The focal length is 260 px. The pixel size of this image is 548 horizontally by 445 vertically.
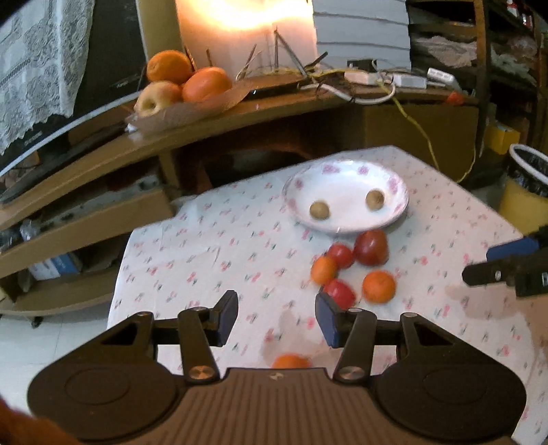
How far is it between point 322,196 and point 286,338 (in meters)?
0.228

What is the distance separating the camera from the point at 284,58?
2.153 feet

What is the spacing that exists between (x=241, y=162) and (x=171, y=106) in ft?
0.786

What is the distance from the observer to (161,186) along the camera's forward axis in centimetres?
43.0

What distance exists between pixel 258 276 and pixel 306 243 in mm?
77

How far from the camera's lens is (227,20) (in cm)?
55.3

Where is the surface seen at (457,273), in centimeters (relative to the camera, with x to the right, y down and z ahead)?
(21.4, 4.3, 24.2)

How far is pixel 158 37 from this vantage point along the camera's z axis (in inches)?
15.70

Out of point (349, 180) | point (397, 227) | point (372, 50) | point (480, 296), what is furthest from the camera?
point (372, 50)

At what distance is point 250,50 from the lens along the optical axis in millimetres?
631

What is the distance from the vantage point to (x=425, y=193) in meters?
0.363

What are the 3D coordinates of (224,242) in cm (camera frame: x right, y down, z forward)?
(-7.2, 0.7, 34.9)

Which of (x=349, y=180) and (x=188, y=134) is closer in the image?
(x=188, y=134)

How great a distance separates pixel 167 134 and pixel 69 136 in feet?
1.644

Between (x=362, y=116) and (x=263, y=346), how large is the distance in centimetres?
48.4

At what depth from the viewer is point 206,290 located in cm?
28.8

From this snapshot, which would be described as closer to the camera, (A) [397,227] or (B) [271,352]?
(B) [271,352]

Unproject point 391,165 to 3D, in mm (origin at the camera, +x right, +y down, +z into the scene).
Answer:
(223, -138, 443)

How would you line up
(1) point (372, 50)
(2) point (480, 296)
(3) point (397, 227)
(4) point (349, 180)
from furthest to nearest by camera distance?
1. (1) point (372, 50)
2. (4) point (349, 180)
3. (3) point (397, 227)
4. (2) point (480, 296)

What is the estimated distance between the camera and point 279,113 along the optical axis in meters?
0.407

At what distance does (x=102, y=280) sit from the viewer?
0.513 meters

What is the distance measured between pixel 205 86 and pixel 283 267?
0.299 meters

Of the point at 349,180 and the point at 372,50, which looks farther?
the point at 372,50
